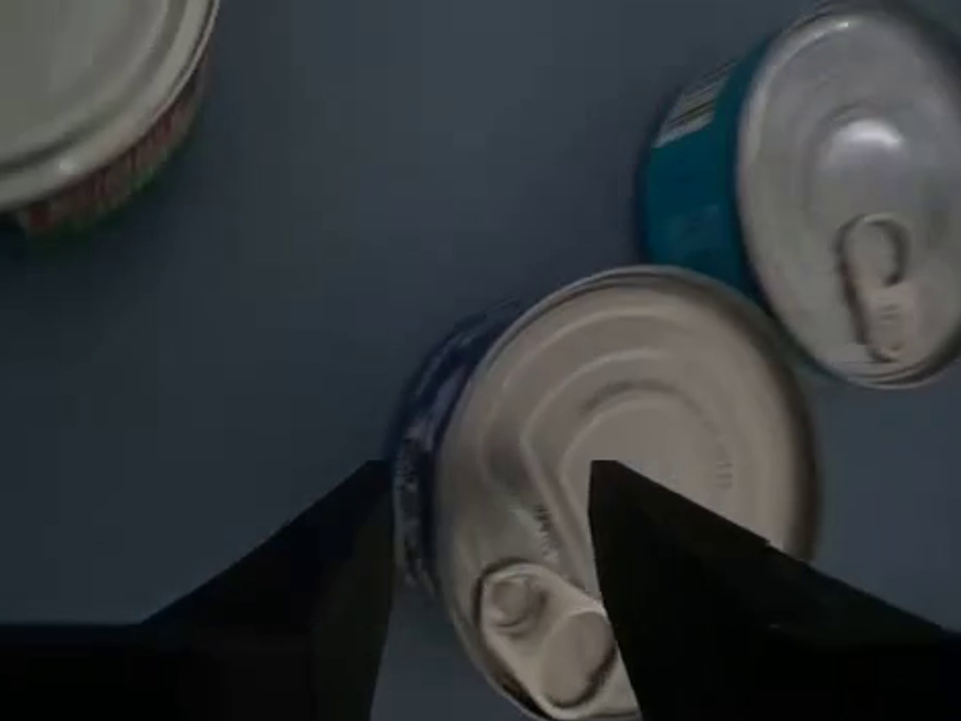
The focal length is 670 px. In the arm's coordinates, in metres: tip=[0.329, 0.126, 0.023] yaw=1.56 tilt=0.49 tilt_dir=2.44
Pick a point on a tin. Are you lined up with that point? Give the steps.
Tin: at (633, 372)
Where the gripper would land: (488, 487)
Offset right in the picture ≈ 0.028 m
Offset up in the picture ≈ 0.019 m
Picture right, in the arm's axes = (cos(yaw), sin(yaw)) = (cos(1.56), sin(1.56)) = (0.011, 1.000)
Picture up, in the arm's axes = (-sin(yaw), cos(yaw)) = (-1.000, 0.011)
Move = offset right * picture right + offset up * picture up = 0.028 * (0.011, 1.000) + 0.019 * (-1.000, 0.011) = (-0.019, 0.028) m
Goal = tip + move = (0.329, 0.126) + (-0.019, 0.028) = (0.310, 0.154) m
Distance to move = sqrt((-0.019)^2 + 0.028^2) = 0.034 m
Lined up (within 0.02 m)? 0.034 >= 0.02, so no
